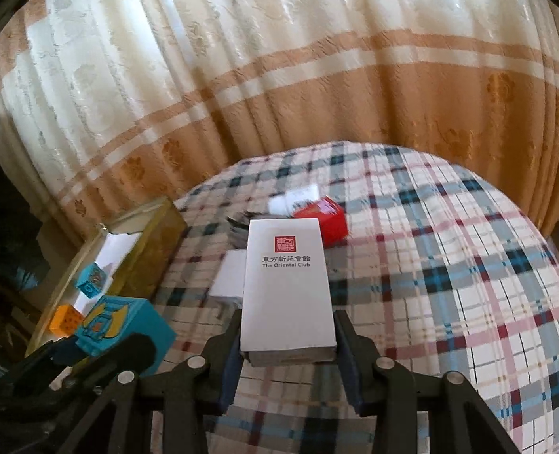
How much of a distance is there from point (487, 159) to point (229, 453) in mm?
706

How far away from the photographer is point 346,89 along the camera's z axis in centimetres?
34.3

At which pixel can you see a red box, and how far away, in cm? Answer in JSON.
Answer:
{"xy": [327, 217], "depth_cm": 20.4}

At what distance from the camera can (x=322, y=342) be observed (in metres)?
0.088

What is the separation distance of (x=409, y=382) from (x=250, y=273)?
0.081m

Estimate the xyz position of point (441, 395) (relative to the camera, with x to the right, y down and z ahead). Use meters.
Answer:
(0.053, 0.054, 0.052)

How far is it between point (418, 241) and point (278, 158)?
0.908ft

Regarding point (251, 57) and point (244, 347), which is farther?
point (251, 57)

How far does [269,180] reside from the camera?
0.358 m

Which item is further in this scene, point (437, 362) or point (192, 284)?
point (192, 284)

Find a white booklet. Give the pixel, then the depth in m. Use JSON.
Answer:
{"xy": [288, 285], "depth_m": 0.106}

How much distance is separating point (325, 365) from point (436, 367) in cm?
7.3

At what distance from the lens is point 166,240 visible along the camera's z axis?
284 mm

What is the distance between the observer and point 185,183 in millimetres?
556

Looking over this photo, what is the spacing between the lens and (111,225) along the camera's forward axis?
0.366 metres

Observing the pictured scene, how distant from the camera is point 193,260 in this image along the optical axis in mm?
276

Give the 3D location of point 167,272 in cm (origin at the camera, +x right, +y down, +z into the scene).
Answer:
(-13.9, 5.4, 27.5)

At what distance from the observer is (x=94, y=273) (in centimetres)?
27.6
